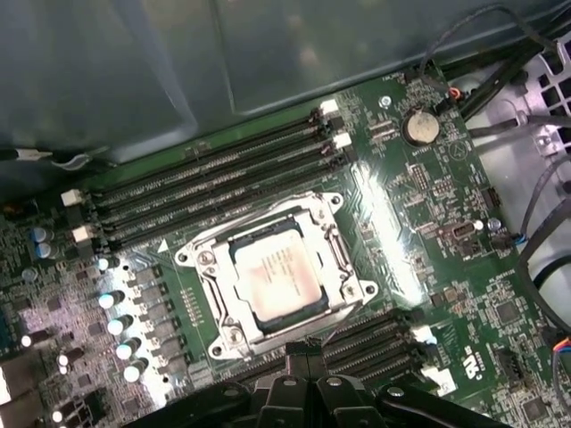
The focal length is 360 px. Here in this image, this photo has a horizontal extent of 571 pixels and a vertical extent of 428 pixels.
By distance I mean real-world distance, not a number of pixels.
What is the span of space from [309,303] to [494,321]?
11.5 cm

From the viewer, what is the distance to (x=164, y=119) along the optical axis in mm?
178

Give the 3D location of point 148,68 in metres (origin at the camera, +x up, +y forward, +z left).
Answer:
(0.056, 0.131, 0.050)

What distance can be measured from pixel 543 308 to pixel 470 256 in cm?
4.9

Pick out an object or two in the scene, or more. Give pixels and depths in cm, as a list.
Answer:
- socket (209,267): 19.9 cm
- cpu (277,278): 19.7 cm

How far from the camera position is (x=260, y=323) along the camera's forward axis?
0.197 meters

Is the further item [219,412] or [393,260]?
[393,260]

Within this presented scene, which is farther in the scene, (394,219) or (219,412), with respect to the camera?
(394,219)

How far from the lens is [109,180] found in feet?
0.659

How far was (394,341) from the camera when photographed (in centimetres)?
20.1

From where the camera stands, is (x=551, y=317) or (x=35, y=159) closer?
(x=35, y=159)

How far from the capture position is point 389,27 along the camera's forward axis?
0.546 ft

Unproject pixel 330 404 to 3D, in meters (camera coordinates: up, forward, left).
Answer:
(-0.051, 0.095, -0.013)

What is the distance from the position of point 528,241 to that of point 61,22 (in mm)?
228

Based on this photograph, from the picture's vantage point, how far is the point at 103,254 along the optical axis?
0.191 metres

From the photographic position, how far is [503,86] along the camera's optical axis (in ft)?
0.764

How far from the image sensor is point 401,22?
0.167m

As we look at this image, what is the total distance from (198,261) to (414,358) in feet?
0.430
